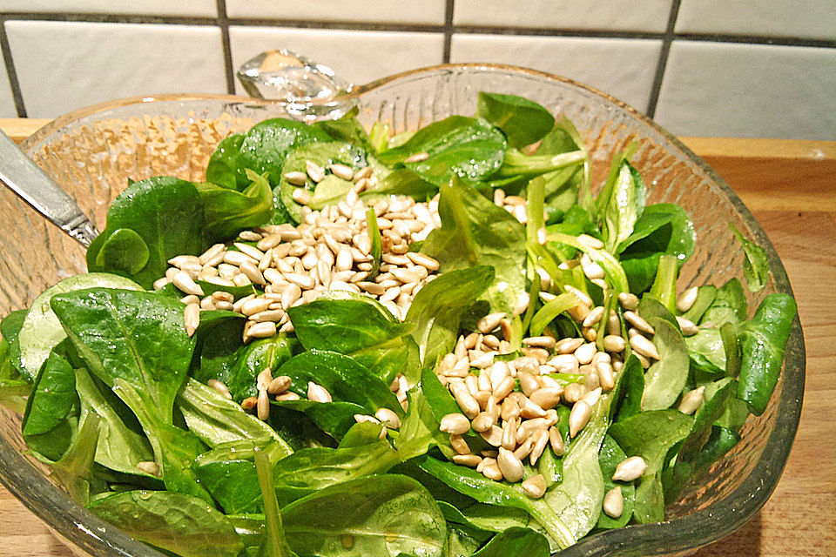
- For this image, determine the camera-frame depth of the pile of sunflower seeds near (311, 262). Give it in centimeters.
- 31.9 centimetres
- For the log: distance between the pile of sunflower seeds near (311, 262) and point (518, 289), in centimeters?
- 6.6 centimetres
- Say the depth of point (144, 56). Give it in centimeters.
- 42.1 centimetres
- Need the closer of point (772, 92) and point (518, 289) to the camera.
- Point (518, 289)
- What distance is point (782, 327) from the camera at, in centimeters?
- 29.4 centimetres
